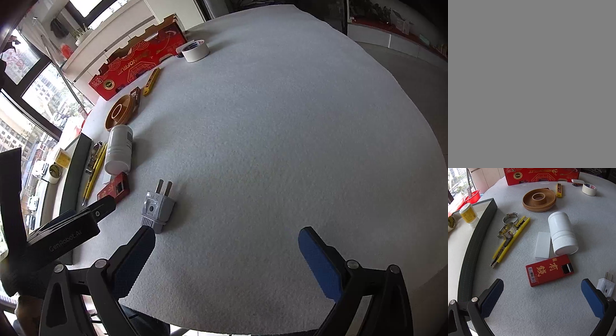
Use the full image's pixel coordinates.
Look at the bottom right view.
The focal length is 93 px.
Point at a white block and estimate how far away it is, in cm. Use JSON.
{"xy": [542, 245], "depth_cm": 15.2}
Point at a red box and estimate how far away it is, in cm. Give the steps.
Location: (550, 270)
Edges: (527, 276), (570, 263)
Size in the image = sqrt((570 - 527)^2 + (276 - 263)^2) = 45 px
Real size ≈ 6.8 cm
Depth = focal length * real size / size in the image = 93 * 6.8 / 45 = 14.1 cm
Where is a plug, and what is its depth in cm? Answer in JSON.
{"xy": [606, 286], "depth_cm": 11.2}
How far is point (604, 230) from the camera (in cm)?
17.7
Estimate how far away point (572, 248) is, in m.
0.129
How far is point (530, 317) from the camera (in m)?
0.113
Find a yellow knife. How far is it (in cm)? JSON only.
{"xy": [510, 242], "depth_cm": 15.9}
